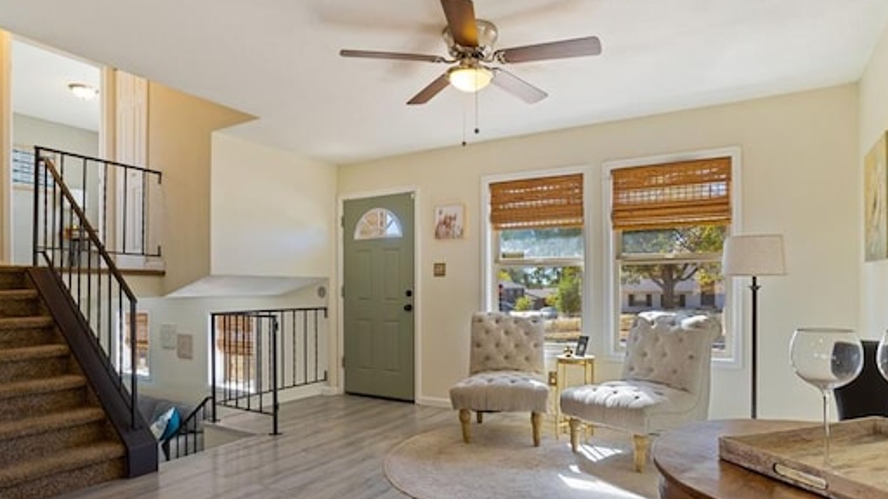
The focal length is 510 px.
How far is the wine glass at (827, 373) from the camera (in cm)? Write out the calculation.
Edges: (825, 328), (825, 463)
True size ≈ 26.5 cm
Size in pixels = 463 - 328 = 135 px
Distance = focal length · true size / size in pixels = 510 · 26.5 / 135 = 100.1 cm
